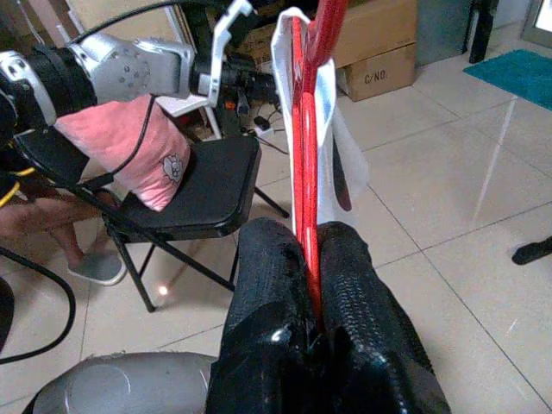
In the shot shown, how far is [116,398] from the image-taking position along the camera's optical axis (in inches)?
11.43

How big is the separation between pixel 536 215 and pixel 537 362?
1.463ft

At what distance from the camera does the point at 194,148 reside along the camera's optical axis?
107.2cm

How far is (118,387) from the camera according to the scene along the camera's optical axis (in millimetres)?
296

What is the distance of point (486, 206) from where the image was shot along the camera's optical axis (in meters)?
1.096

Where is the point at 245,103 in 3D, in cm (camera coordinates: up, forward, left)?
(11.2, 39.9, 3.2)

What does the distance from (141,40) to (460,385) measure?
36.94 inches

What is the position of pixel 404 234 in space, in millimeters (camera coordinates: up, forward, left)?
(-107, 1092, -415)

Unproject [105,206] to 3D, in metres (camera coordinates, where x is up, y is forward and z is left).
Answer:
(-0.014, 0.806, 0.390)

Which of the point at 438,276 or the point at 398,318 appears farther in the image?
the point at 438,276

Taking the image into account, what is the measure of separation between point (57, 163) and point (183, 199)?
0.976ft

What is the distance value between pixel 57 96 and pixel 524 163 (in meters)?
1.372

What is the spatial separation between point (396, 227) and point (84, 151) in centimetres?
91.5

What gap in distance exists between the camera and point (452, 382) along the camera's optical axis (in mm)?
807

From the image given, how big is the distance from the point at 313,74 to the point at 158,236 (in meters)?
0.851

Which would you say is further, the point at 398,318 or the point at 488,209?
the point at 488,209

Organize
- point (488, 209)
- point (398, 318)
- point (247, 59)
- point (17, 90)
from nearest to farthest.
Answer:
point (398, 318) → point (17, 90) → point (247, 59) → point (488, 209)

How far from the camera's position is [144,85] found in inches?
14.49

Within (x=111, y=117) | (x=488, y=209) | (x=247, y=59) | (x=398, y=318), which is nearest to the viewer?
(x=398, y=318)

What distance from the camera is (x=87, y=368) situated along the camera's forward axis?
298mm

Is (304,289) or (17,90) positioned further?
(17,90)

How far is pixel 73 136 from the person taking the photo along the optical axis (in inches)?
30.78

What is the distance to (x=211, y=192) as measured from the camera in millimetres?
916
